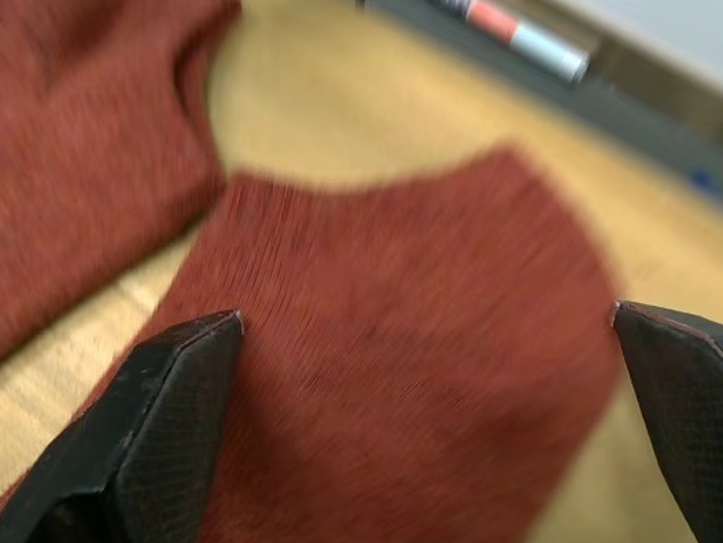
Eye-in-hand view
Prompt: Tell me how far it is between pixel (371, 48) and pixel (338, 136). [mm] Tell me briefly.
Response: Straight line: 42 millimeters.

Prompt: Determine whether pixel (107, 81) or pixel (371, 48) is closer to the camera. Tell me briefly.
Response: Should be pixel (107, 81).

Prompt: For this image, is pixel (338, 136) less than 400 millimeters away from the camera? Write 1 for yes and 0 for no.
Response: 1

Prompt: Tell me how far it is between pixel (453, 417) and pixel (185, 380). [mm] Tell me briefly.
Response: Estimated: 48 millimeters.

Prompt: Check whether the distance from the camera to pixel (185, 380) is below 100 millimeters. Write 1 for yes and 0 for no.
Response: 1

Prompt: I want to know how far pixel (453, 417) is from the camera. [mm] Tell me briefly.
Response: Estimated at 98 millimeters.

